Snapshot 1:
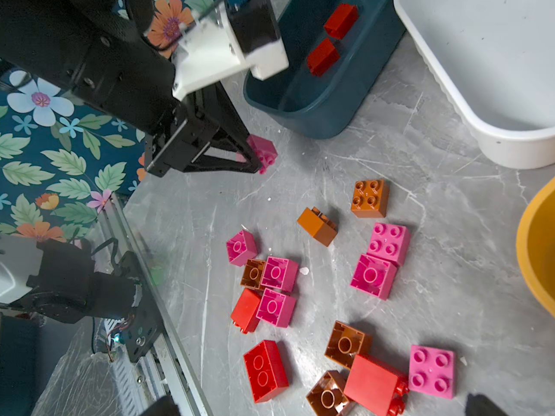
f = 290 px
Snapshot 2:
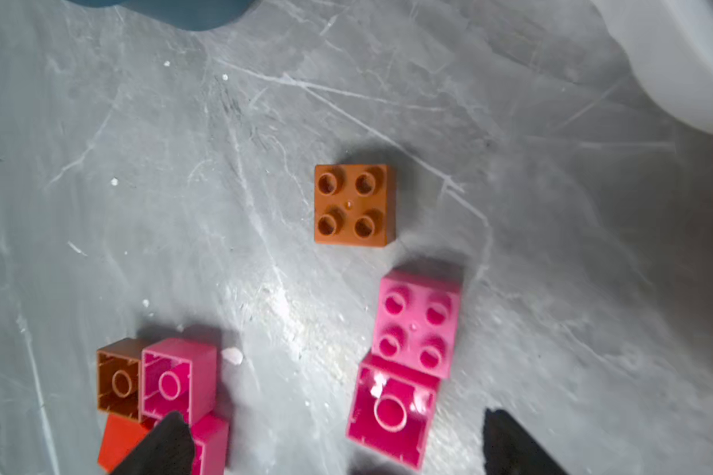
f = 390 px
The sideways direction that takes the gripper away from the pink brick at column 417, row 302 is left.
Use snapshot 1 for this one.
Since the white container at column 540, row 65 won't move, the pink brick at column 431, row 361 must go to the right in the image to meet it.
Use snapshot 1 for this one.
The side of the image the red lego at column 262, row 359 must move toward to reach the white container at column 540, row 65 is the right.
